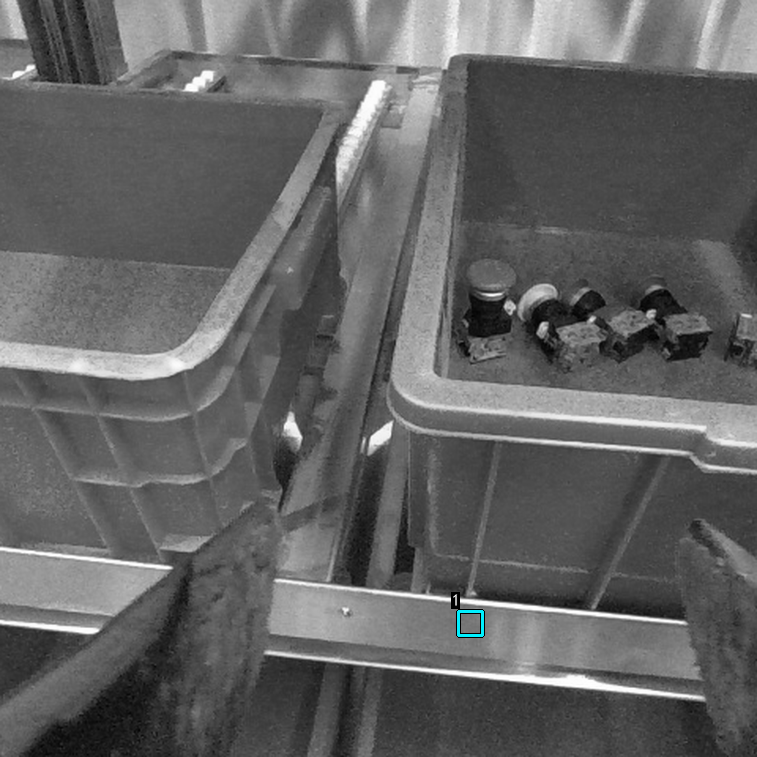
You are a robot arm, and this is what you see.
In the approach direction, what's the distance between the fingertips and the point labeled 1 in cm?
Approximately 15.8 cm.
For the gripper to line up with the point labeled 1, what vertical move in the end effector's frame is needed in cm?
Down by 21.6 cm.
